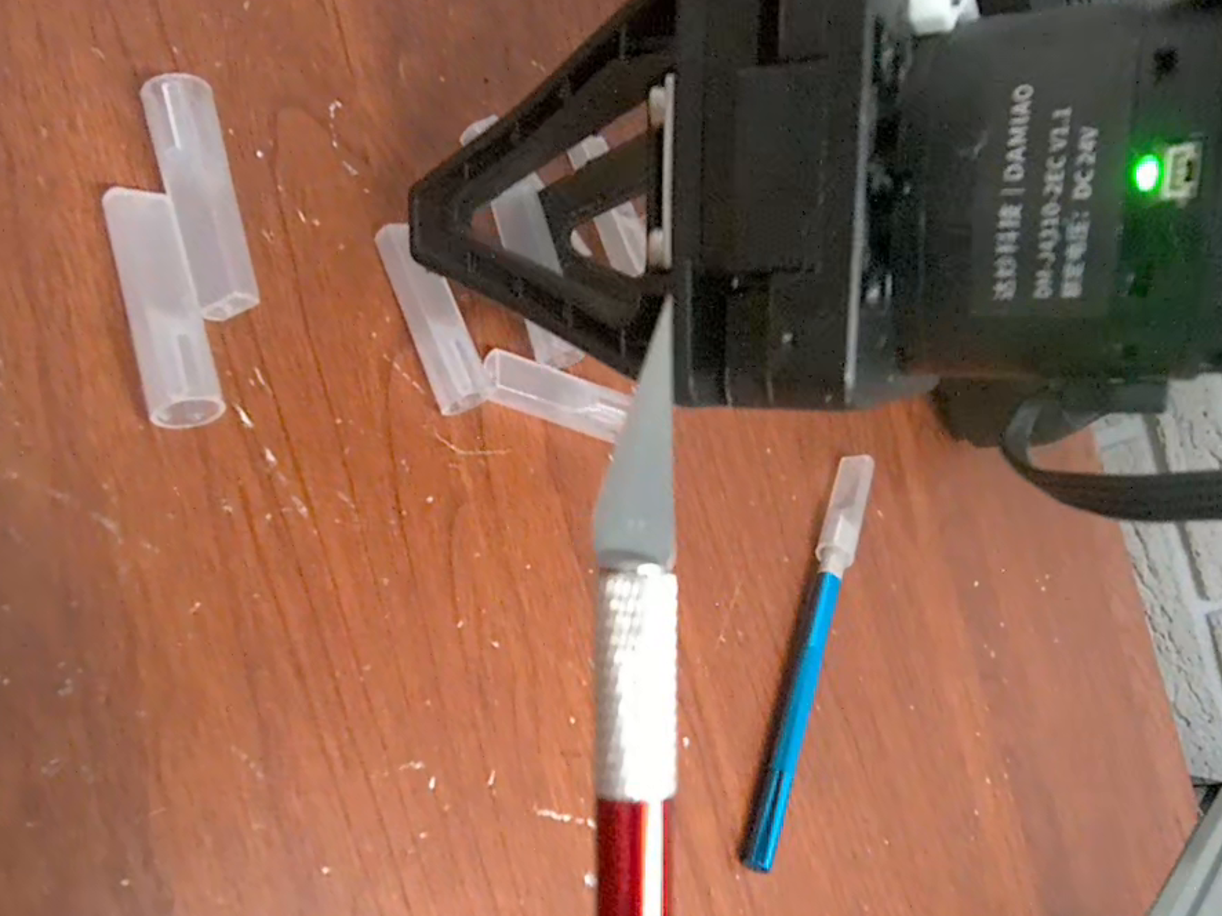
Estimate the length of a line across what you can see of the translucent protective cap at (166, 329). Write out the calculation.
Physical size ≈ 4.2 cm
Edges: (132, 190), (190, 427)
Size in the image = √((190 − 132)² + (427 − 190)²) = 244 px
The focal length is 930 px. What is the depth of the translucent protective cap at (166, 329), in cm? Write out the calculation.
Distance = focal length × physical size / size in the image = 930 × 4.2 / 244 = 16.0 cm
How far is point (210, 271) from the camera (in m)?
0.173
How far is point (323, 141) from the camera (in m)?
0.207
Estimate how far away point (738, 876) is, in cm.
25.6
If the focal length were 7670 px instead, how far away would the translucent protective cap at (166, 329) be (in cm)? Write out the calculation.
Distance = focal length × physical size / size in the image = 7670 × 4.2 / 244 = 132.0 cm
